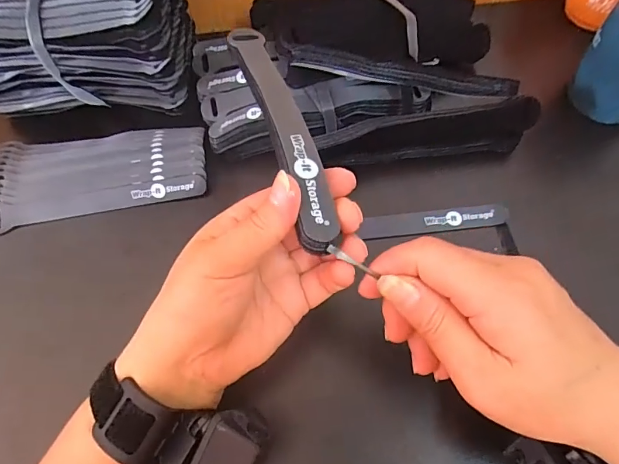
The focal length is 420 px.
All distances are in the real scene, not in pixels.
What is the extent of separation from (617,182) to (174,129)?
0.407 m

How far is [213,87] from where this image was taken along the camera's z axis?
0.382 m

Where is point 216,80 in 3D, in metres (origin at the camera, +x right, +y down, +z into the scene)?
(-0.086, -0.140, 0.383)

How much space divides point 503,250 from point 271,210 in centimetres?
22.5

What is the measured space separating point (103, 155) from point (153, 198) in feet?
0.219

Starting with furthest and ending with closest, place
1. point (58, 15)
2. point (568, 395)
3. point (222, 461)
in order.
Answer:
1. point (58, 15)
2. point (222, 461)
3. point (568, 395)

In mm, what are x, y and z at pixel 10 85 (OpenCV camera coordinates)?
(-272, -134, 368)

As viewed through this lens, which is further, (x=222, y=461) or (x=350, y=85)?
(x=350, y=85)

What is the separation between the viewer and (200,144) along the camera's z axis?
377 mm

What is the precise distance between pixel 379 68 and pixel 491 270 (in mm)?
222

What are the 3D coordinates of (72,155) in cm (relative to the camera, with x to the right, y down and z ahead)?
(-22.2, -7.2, 38.2)

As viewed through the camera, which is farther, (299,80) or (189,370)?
(299,80)

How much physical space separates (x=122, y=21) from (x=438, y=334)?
305 millimetres

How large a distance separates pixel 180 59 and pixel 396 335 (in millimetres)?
287

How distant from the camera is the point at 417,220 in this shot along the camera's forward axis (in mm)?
364

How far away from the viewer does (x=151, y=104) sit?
0.388 metres

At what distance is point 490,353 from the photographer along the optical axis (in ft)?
0.630

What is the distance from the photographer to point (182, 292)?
0.214 m

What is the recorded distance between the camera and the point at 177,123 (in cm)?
40.2

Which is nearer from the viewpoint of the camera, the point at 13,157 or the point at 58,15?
the point at 58,15

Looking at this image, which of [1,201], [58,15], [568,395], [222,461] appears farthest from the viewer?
[1,201]

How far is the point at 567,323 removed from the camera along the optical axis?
191 mm

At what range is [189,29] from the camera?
0.388m
